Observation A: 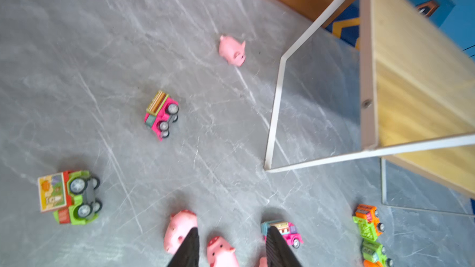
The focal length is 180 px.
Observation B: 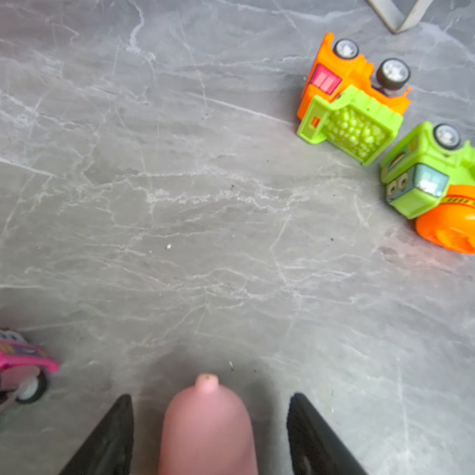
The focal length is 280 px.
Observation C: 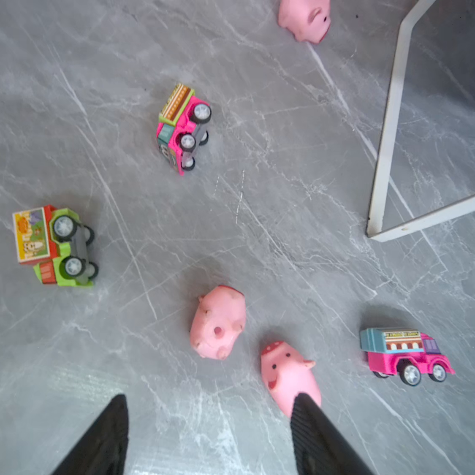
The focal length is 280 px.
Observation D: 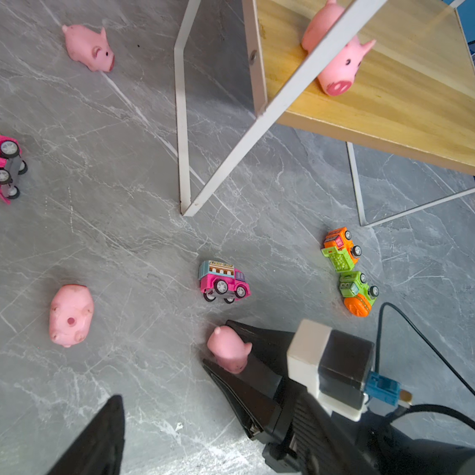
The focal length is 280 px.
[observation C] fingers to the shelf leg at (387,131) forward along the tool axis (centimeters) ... 19.9
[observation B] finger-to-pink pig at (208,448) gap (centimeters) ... 1.3
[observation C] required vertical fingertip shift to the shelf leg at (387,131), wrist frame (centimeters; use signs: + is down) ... -6.2
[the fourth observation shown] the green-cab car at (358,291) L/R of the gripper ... right
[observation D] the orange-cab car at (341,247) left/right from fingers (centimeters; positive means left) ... -17.0
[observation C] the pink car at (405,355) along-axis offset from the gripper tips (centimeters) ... 7.9
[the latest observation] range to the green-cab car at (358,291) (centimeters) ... 35.7
